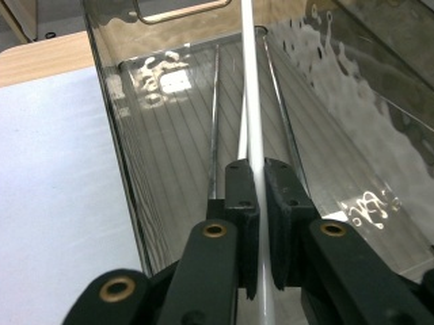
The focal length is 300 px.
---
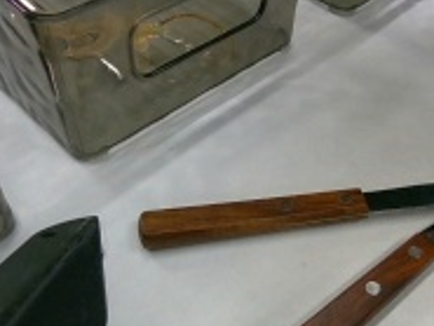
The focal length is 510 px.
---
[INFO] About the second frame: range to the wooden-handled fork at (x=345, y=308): 0.184 m.
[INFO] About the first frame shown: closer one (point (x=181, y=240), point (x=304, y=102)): Point (x=181, y=240).
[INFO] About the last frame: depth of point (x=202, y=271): 0.206 m.
